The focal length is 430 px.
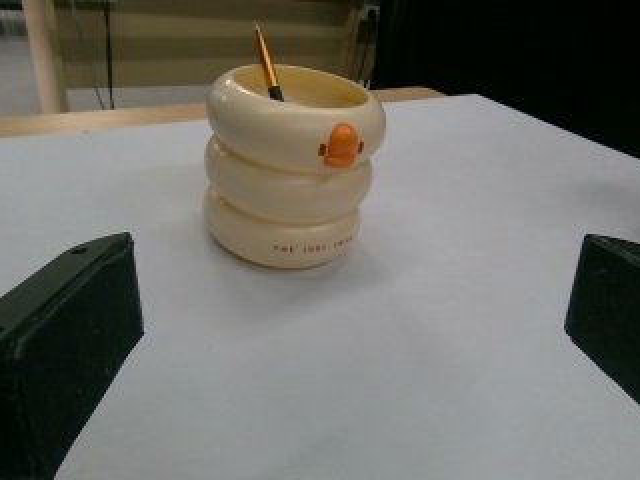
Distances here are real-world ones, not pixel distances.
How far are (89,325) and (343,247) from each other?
201mm

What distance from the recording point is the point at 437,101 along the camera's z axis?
2.096ft

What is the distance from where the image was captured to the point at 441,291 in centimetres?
27.3

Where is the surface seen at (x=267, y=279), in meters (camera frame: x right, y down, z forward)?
(-0.031, 0.023, 0.253)

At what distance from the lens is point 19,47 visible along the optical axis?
275.9 cm

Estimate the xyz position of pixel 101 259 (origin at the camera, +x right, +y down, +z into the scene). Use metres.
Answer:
(-0.041, 0.004, 0.080)

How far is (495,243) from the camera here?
0.334 m

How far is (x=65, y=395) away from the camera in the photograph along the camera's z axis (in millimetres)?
66

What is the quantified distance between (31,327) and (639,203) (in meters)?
0.530

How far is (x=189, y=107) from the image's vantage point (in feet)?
1.689

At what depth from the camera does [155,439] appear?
165 millimetres

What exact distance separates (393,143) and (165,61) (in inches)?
52.65

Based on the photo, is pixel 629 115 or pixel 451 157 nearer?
pixel 451 157

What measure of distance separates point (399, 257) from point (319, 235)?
0.074 meters

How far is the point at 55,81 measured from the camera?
1.390 metres

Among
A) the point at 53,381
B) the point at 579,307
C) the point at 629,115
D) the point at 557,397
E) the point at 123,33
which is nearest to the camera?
the point at 53,381

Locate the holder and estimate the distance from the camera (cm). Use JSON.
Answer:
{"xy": [293, 165], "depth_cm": 21.9}

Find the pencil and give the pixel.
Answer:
(267, 61)

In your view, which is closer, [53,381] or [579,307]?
[53,381]
